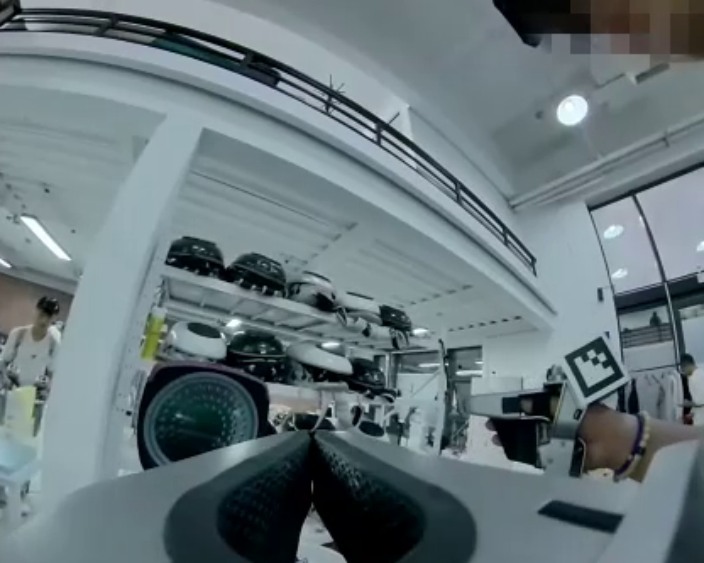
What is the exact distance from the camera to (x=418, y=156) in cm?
275.8

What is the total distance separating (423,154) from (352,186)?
1600mm

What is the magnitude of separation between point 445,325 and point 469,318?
53.1 centimetres

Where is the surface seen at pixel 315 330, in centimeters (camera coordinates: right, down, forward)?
(-27.0, 36.9, 188.2)

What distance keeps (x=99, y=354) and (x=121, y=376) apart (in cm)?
15.2

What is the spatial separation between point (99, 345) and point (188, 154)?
3.156 ft

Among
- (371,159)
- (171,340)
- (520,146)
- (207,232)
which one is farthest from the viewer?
(520,146)

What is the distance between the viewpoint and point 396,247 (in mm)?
2688

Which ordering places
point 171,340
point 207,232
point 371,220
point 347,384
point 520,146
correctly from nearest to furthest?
point 171,340, point 347,384, point 371,220, point 207,232, point 520,146

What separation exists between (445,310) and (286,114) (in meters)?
3.665

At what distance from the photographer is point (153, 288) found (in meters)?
0.891

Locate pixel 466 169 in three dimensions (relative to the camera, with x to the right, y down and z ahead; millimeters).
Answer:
(1857, -1799, 3936)

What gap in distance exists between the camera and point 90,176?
1565 millimetres

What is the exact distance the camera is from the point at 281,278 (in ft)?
4.193

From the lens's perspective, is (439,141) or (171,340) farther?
(439,141)

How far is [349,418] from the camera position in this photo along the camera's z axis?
4.089 feet

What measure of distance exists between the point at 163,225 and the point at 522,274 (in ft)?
11.717

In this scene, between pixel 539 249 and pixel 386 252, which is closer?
pixel 386 252

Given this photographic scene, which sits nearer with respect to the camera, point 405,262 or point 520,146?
point 405,262

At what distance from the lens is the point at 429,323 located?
15.819ft

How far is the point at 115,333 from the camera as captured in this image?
2.207 ft

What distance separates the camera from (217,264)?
1128 mm

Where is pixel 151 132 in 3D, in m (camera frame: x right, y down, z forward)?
(-1.104, -0.901, 1.103)
